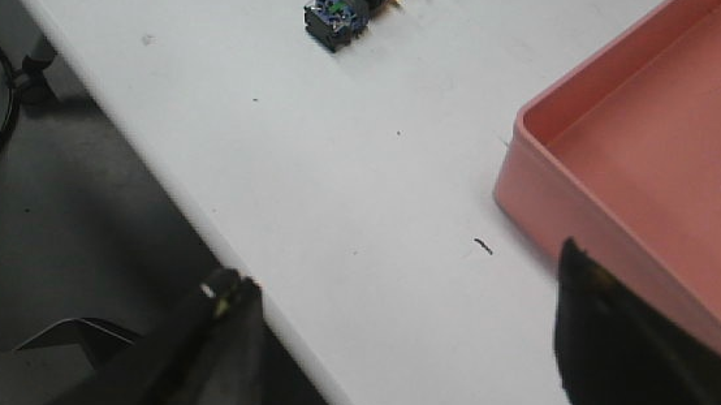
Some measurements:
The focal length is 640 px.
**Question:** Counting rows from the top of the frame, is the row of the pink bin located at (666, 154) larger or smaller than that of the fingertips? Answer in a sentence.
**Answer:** The row number is smaller for the pink bin located at (666, 154).

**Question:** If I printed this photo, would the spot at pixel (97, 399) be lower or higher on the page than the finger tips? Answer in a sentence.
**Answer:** In the photo, the spot at pixel (97, 399) appears lower than the finger tips.

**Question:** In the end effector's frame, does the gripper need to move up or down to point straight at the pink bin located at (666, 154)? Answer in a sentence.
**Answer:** In the gripper's own frame, the vertical direction toward the pink bin located at (666, 154) is down.

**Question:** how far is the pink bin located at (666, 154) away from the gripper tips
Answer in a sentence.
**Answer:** Distance from the claw tips to the pink bin is estimated at 16.1 in.

